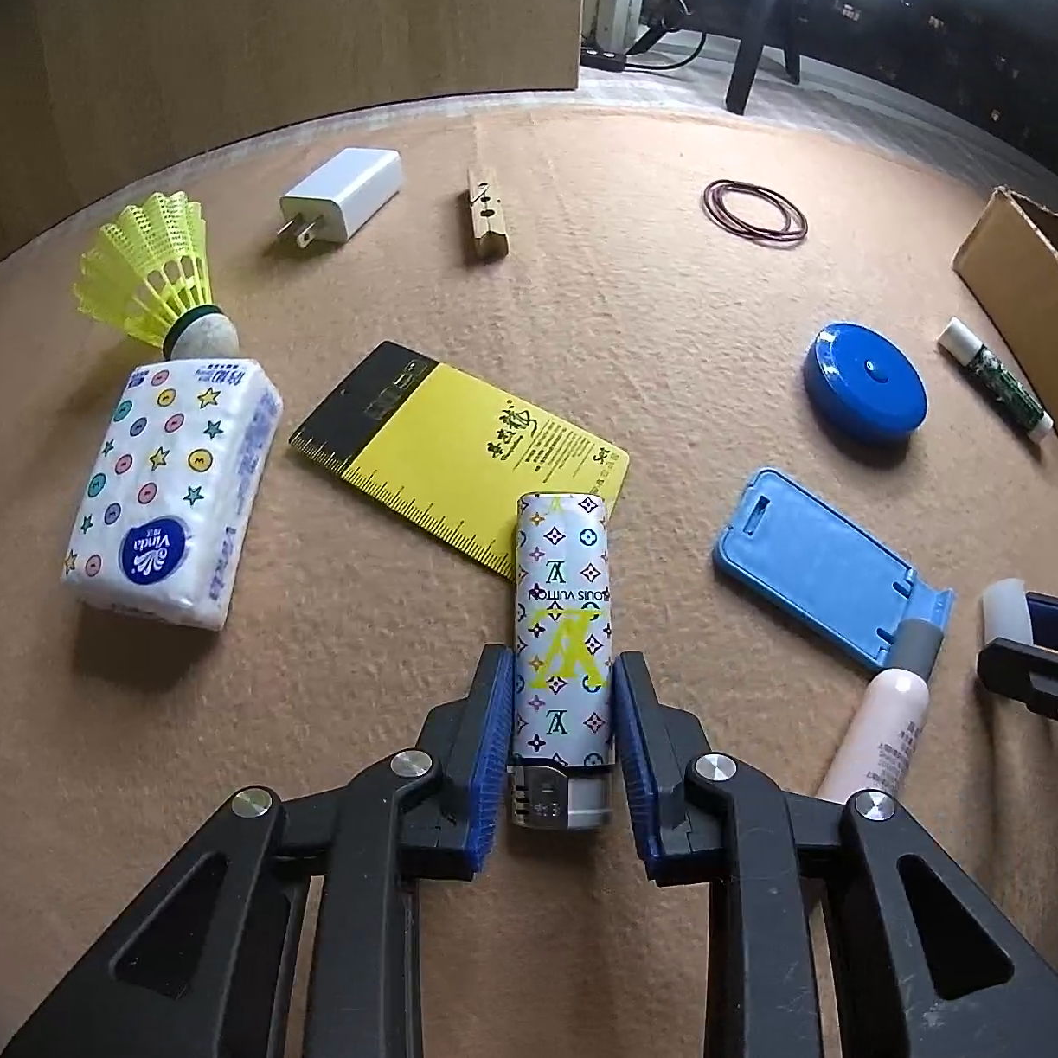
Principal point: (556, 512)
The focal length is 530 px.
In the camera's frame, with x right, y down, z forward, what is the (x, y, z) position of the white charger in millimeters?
-88, -136, 172
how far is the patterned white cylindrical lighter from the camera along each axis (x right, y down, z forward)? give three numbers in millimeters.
0, 44, 109
